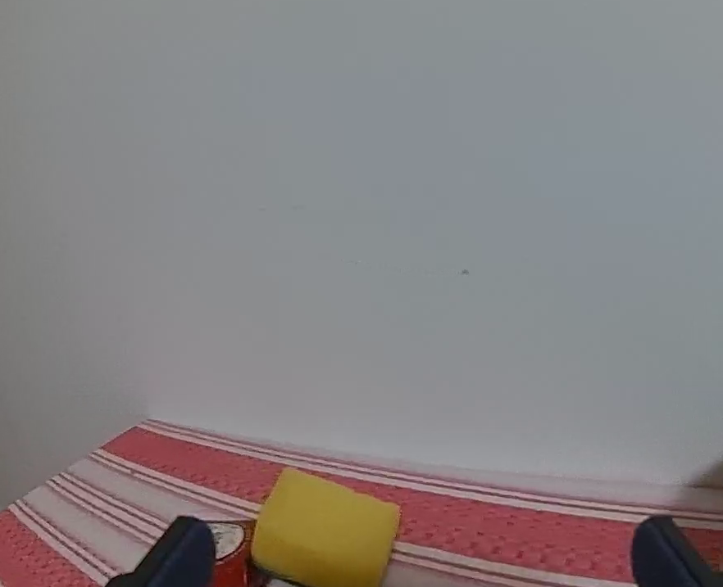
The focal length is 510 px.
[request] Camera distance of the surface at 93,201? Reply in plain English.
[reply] The surface at 93,201 appears at a camera distance of 47.1 centimetres.
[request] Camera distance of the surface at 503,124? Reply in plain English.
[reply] The surface at 503,124 appears at a camera distance of 27.7 centimetres.
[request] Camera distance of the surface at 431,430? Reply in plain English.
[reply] The surface at 431,430 appears at a camera distance of 34.9 centimetres.
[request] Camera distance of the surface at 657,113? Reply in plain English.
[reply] The surface at 657,113 appears at a camera distance of 23.4 centimetres.
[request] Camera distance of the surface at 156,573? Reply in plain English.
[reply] The surface at 156,573 appears at a camera distance of 7.7 centimetres.
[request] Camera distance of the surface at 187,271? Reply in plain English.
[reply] The surface at 187,271 appears at a camera distance of 42.6 centimetres.
